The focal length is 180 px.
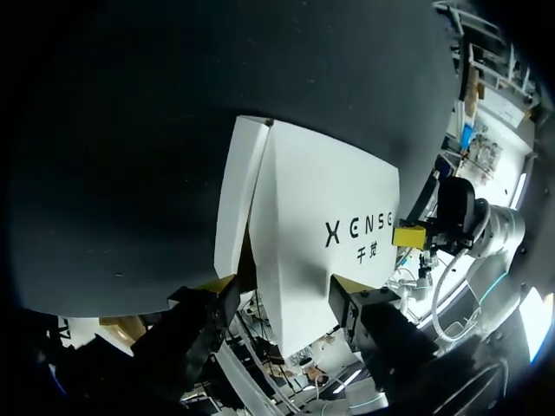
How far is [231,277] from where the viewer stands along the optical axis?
0.108 meters

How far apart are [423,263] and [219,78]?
1.601 metres

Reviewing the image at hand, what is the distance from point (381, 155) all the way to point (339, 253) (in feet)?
0.622

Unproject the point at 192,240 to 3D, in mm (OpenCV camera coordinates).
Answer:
(-78, 22, 138)

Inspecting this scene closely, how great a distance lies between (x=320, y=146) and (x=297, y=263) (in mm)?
68

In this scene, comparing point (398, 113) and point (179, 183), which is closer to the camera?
point (179, 183)

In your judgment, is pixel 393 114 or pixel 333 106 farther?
pixel 393 114

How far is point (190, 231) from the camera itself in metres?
0.132

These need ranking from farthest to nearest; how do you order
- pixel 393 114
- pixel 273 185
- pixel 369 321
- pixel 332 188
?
pixel 393 114 → pixel 332 188 → pixel 273 185 → pixel 369 321

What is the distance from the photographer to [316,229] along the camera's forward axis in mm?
105

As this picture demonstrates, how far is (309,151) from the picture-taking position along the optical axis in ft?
0.315

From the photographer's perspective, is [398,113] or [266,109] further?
[398,113]

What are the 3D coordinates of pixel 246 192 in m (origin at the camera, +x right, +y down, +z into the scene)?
(-0.021, -0.012, 0.098)

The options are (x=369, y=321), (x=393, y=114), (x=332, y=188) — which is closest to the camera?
(x=369, y=321)

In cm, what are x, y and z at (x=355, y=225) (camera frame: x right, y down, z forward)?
(5.3, 0.9, 13.1)

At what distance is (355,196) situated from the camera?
0.127 m

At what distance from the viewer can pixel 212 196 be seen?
12.8 centimetres

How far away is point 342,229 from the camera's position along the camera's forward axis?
4.72 inches

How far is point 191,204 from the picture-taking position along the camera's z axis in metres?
0.121

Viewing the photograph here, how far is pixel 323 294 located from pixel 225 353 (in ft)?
2.935

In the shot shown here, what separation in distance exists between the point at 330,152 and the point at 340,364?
19.142 ft

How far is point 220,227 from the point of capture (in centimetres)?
13.4

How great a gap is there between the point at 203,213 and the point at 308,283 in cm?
9.2
